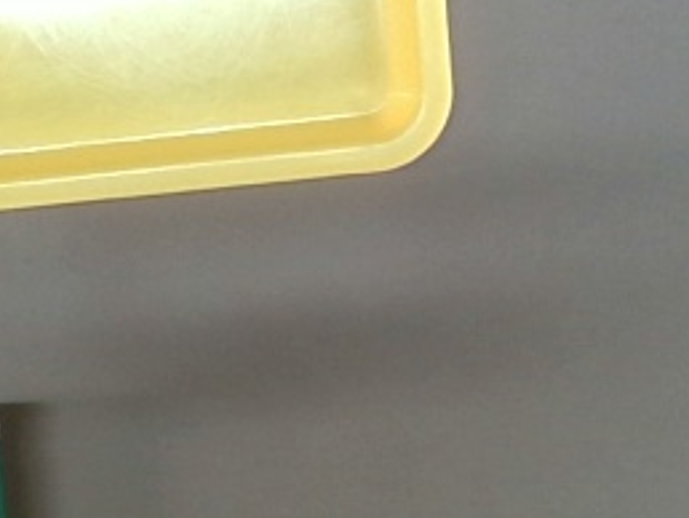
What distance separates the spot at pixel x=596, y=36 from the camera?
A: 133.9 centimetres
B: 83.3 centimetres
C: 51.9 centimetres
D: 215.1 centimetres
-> C
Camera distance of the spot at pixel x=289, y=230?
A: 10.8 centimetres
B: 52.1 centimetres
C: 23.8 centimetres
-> B
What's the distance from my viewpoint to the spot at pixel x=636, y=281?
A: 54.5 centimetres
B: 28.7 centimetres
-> A
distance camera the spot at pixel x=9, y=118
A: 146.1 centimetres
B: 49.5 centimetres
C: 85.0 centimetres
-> B
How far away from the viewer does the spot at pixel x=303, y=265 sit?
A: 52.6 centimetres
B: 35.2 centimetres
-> A
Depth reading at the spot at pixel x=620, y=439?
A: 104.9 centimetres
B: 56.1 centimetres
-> B
